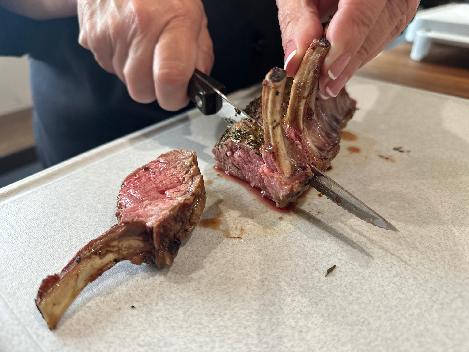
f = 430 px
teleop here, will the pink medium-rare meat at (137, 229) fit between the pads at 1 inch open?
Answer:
no
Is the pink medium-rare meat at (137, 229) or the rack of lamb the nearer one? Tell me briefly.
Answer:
The pink medium-rare meat is nearer the lens.
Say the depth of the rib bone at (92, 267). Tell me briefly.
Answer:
8.2 inches from the camera.
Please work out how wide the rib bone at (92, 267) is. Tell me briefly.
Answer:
Somewhere near 0.6 inches.
